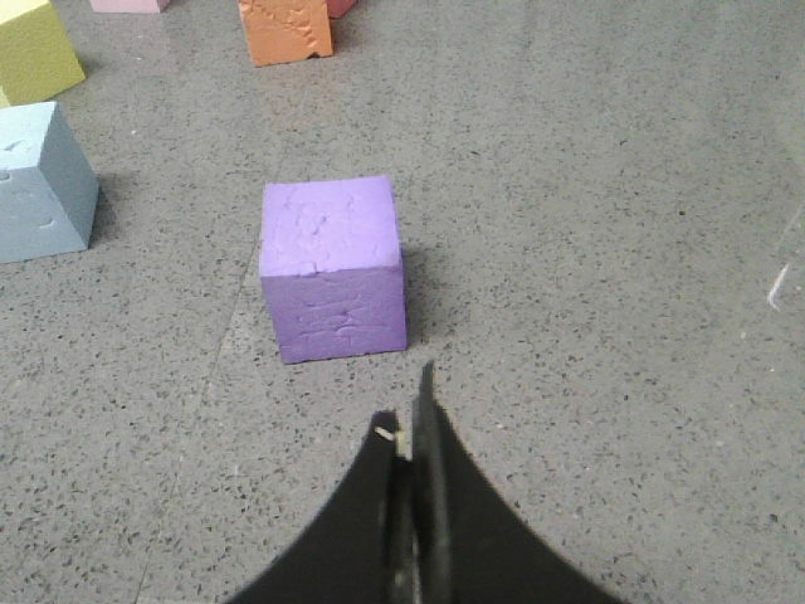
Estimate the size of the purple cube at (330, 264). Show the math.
Physical size ≈ 8.1 cm
Opposite edges: (321, 183), (341, 357)
Apparent size = √((341 − 321)² + (357 − 183)²) = 175 px
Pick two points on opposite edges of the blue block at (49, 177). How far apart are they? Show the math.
Physical size ≈ 8.3 cm
Opposite edges: (49, 102), (49, 254)
Apparent size = 254 − 102 = 152 px
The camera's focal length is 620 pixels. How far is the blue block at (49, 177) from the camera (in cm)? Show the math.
Depth = focal length × physical size ÷ apparent size = 620 × 8.3 ÷ 152 = 33.9 cm
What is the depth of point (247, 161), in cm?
40.0
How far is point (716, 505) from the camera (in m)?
0.238
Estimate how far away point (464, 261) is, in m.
0.332
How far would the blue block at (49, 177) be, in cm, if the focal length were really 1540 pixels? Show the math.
Depth = focal length × physical size ÷ apparent size = 1540 × 8.3 ÷ 152 = 84.1 cm
